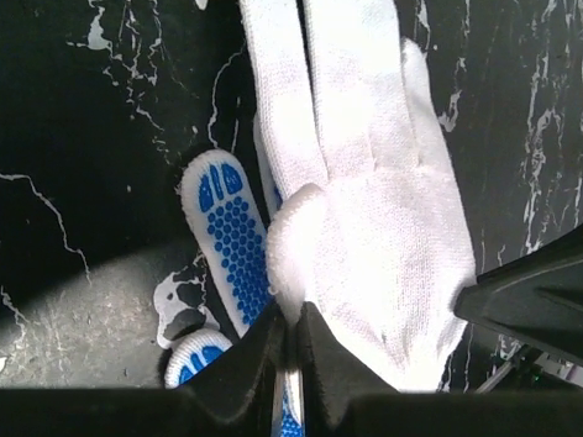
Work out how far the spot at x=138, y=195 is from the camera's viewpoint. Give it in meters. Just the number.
0.156
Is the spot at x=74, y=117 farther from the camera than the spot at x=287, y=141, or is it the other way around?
spot at x=287, y=141
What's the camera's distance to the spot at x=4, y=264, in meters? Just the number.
0.133
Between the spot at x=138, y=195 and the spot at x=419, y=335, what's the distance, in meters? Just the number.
0.129
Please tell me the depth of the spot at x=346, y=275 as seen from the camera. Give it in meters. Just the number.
0.189
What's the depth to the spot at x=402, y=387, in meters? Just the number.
0.203
